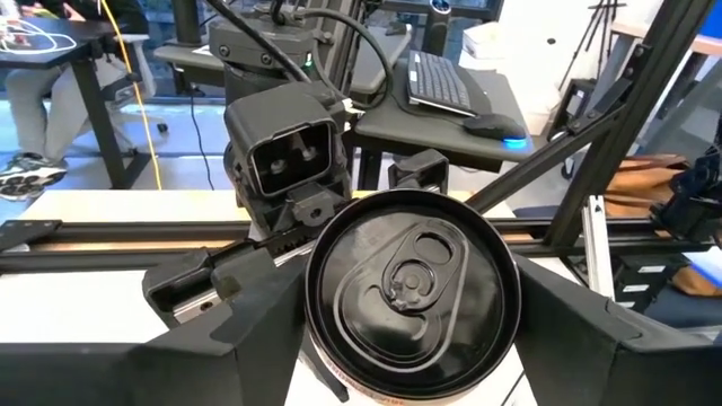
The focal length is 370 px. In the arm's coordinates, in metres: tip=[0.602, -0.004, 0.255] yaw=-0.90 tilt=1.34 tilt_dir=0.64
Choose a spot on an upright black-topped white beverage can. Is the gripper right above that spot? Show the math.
Upright black-topped white beverage can: at (412, 294)
Where the gripper would land: (397, 270)
Gap right in the picture ~ 0.001 m
Gap up in the picture ~ -0.016 m
Picture right, in the arm's axes = (cos(yaw), sin(yaw)) = (cos(-0.90), sin(-0.90)) = (0.622, -0.783)
Picture up, in the arm's axes = (-sin(yaw), cos(yaw)) = (0.783, 0.622)
Move = gap right * picture right + gap up * picture up = 0.001 * (0.622, -0.783) + (-0.016) * (0.783, 0.622) = (-0.012, -0.011) m
New position = tip + move = (0.602, -0.004) + (-0.012, -0.011) = (0.590, -0.015) m
Length of the move = sqrt((-0.012)**2 + (-0.011)**2) = 0.016 m
Lined up (within 0.02 m)? 0.016 < 0.02, so yes
